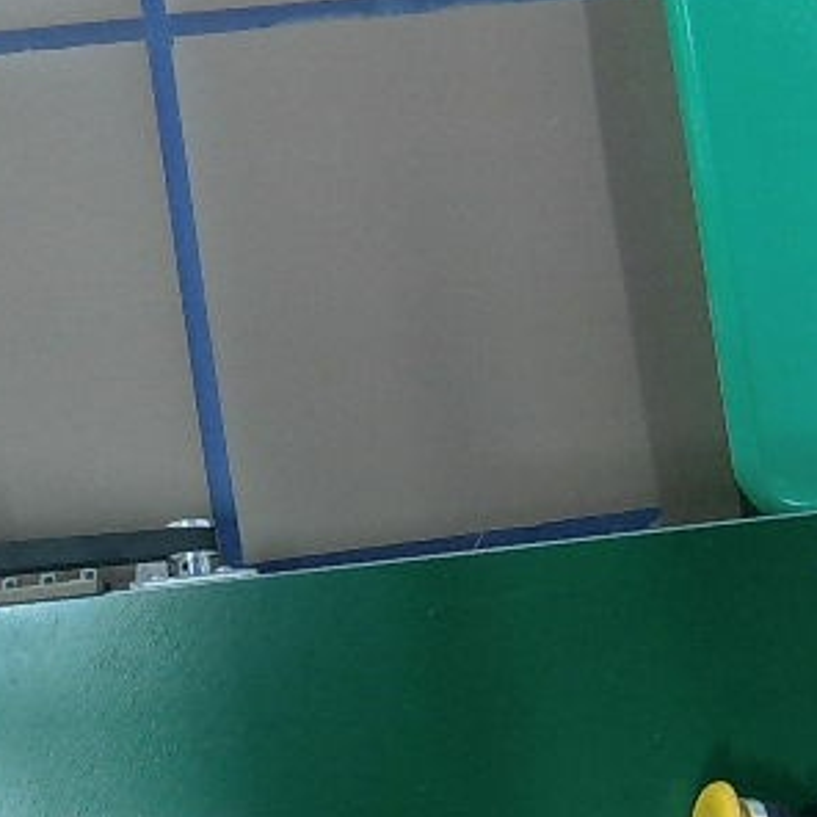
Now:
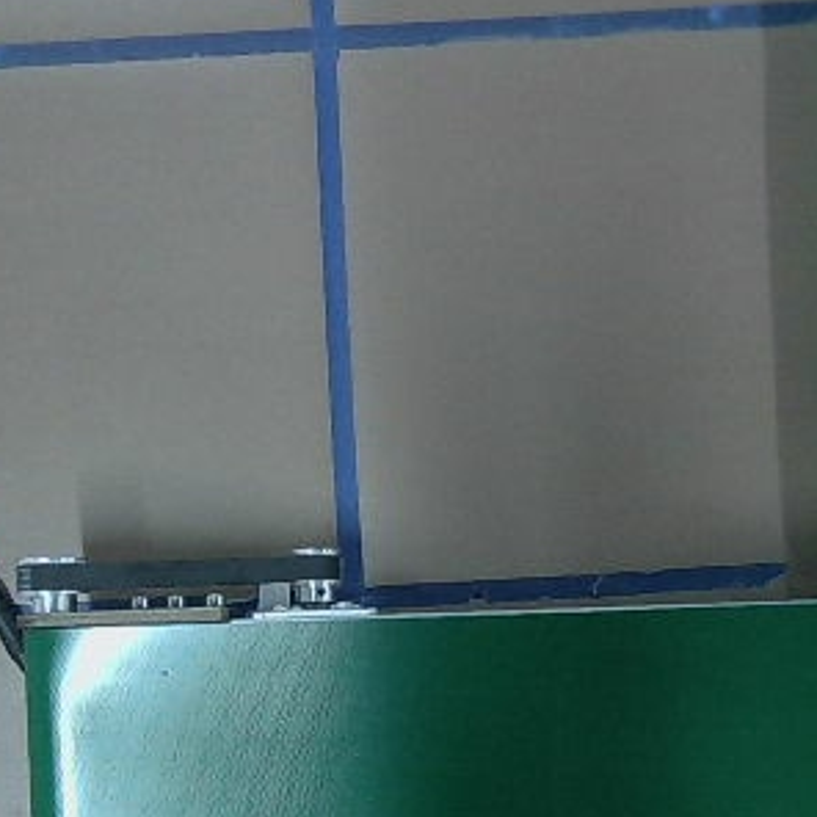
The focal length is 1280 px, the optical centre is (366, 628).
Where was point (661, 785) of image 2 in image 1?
[557, 722]
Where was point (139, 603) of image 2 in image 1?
[9, 583]
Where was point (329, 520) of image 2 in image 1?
[202, 497]
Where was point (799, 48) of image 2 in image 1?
[619, 13]
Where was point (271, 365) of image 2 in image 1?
[129, 349]
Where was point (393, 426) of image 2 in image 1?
[258, 402]
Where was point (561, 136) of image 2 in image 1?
[400, 108]
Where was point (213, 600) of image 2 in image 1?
[87, 574]
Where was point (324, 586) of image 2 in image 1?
[201, 558]
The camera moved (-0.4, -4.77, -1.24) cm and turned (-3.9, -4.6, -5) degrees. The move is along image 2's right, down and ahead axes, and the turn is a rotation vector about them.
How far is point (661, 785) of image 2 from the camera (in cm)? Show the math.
In image 1: (557, 722)
Lens distortion: small
Without the rotation = (557, 722) rotated by (3.9, 4.6, 5) degrees = (657, 657)
Shift in y = 657 − 785 = -128 px
Pixels from centre = 657 − 628 = 29 px
Depth = (focal length × move down − pixels from centre × move ahead) / shift = (1280 × (-4.77) − 29 × (-1.24)) / (-128) = (-6105.6 − (-35.96)) / (-128) = -6069.64 / (-128) = 47.4 cm
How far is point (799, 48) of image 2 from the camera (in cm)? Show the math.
In image 1: (619, 13)
Lens distortion: small
Without the rotation = (619, 13) rotated by (3.9, 4.6, 5) degrees = (799, -82)
Shift in y = -82 − 48 = -130 px
Pixels from centre = -82 − 628 = -710 px
Depth = (focal length × move down − pixels from centre × move ahead) / shift = (1280 × (-4.77) − (-710) × (-1.24)) / (-130) = (-6105.6 − 880.4) / (-130) = -6986 / (-130) = 53.7 cm
